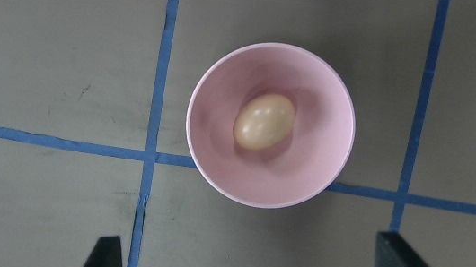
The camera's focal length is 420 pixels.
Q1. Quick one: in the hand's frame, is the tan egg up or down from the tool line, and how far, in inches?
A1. 0.6 inches up

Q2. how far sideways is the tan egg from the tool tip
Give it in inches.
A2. 1.3 inches to the right

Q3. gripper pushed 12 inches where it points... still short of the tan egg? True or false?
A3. False

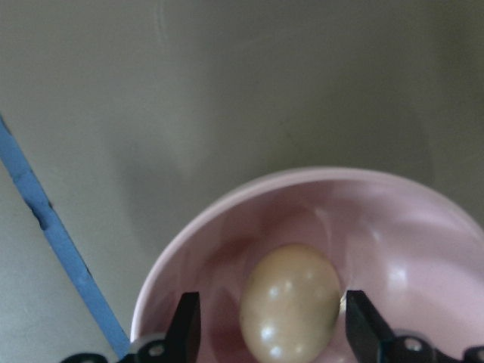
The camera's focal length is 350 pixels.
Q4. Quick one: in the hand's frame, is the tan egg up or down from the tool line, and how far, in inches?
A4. 0.5 inches up

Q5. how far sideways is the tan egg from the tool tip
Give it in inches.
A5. 0.3 inches to the right

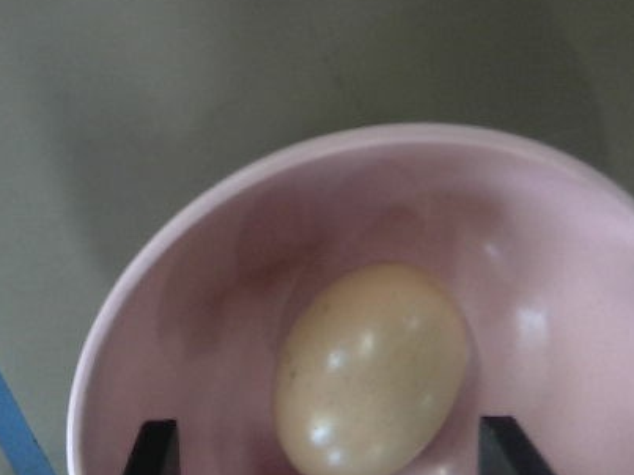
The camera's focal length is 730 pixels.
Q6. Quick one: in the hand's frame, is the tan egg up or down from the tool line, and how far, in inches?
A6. 0.7 inches up

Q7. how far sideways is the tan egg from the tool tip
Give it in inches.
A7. 0.5 inches to the right

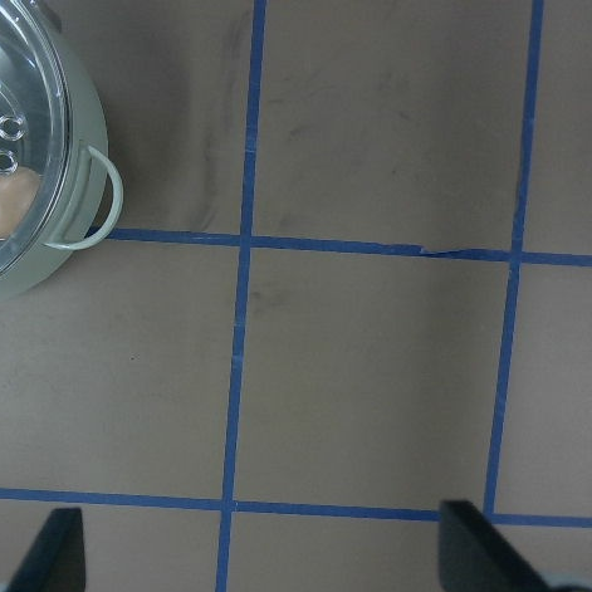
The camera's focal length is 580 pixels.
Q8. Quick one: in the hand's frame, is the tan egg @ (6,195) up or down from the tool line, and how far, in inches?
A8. 4.4 inches up

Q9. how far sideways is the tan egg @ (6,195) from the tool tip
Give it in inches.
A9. 6.4 inches to the left

